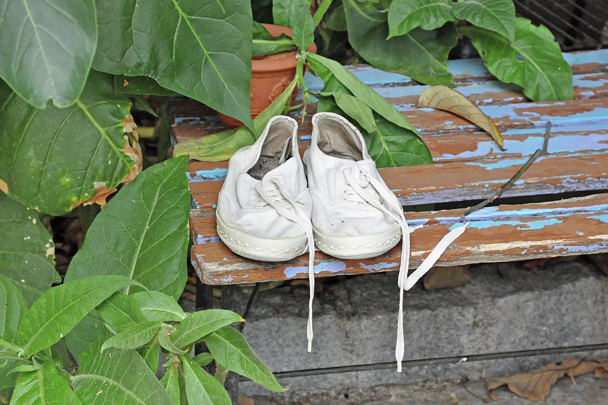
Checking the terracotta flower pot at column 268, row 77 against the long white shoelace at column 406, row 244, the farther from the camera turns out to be the terracotta flower pot.
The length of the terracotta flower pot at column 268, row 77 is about 5.3 inches.
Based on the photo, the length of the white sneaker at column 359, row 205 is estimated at 10.7 inches.
